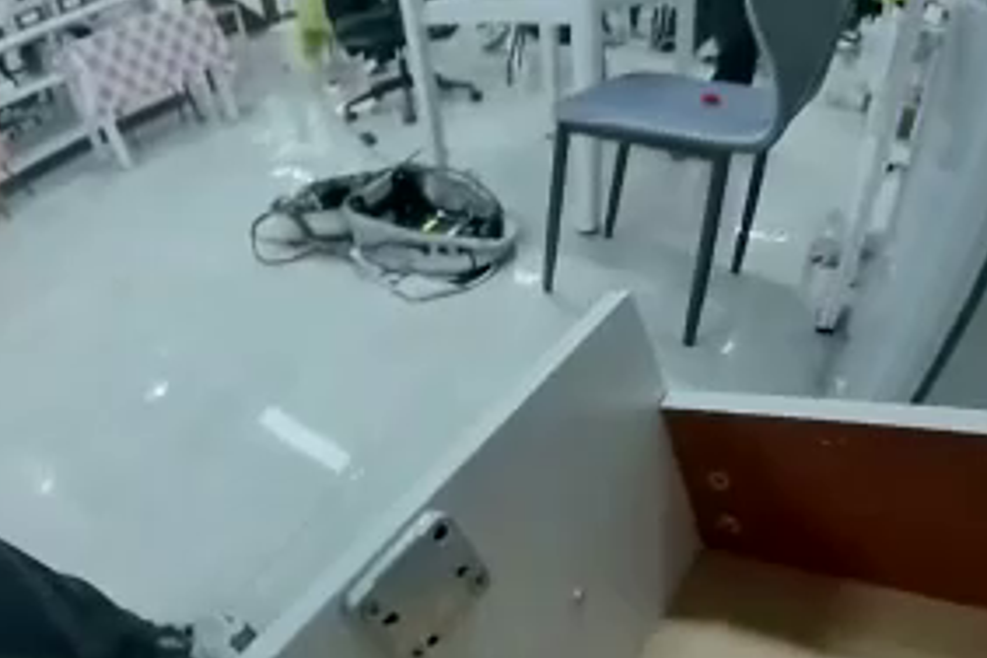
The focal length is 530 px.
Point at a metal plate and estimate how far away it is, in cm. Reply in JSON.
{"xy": [407, 582], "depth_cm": 15.1}
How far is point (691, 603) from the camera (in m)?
0.262
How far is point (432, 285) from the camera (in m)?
1.216
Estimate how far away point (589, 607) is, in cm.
22.2
